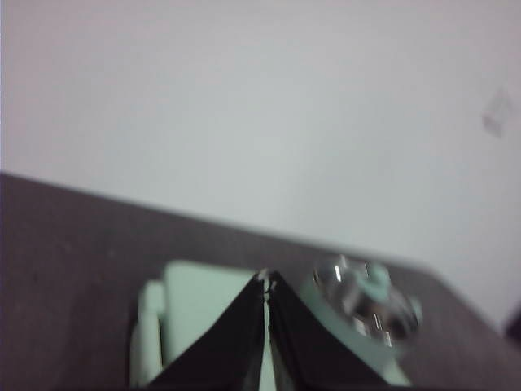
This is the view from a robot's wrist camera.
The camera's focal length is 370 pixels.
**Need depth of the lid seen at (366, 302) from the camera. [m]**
Somewhere near 0.499 m.

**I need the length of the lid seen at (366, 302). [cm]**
Maybe 14.2 cm.

